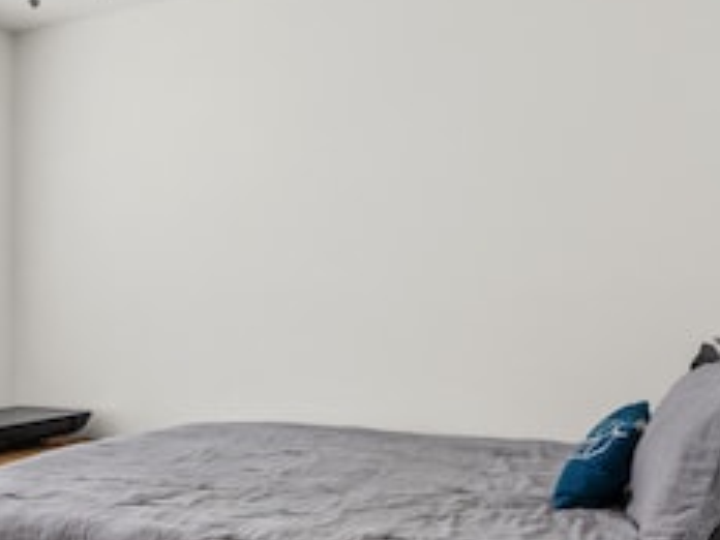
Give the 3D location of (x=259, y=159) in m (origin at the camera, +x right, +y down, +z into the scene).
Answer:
(-0.44, -0.45, 3.90)

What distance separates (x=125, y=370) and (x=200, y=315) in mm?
465

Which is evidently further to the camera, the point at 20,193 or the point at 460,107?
the point at 20,193

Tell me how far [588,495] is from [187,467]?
1.11 metres

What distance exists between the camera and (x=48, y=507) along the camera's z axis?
6.95 feet

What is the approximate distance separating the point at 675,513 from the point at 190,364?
2566 millimetres

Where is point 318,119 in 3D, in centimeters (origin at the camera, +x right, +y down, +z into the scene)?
(-19, -60, 381)

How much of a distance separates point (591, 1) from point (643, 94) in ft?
1.23

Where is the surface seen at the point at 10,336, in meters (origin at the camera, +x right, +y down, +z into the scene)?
(-1.70, 0.32, 4.31)

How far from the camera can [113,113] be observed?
4181 millimetres

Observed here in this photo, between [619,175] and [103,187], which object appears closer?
[619,175]

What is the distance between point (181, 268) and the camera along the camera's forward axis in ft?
13.2

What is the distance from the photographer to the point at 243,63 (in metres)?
3.95

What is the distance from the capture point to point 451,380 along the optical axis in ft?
11.7

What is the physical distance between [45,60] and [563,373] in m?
2.74

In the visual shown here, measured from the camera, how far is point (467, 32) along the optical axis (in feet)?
11.8

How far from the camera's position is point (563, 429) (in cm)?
341

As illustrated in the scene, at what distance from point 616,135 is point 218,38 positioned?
1653 mm

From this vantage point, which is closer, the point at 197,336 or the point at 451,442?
the point at 451,442

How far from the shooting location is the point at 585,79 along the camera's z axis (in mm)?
3454

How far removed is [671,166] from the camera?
334cm
